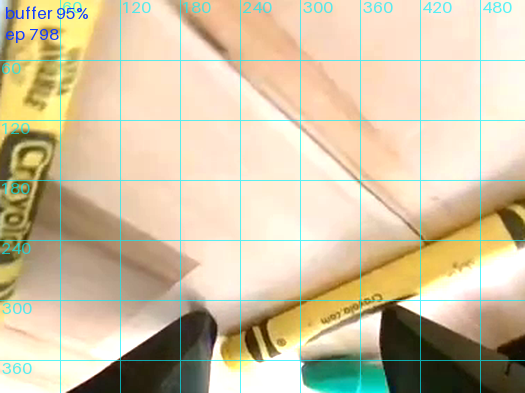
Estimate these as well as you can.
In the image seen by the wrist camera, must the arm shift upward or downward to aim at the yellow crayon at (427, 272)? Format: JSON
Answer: {"result": "up"}
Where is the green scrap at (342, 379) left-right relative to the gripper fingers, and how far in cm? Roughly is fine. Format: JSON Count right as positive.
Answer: {"right_cm": 1}
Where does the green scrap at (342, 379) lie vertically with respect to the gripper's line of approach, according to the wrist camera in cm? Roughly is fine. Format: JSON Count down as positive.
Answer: {"down_cm": 2}
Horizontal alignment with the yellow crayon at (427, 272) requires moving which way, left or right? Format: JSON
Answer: {"result": "right"}
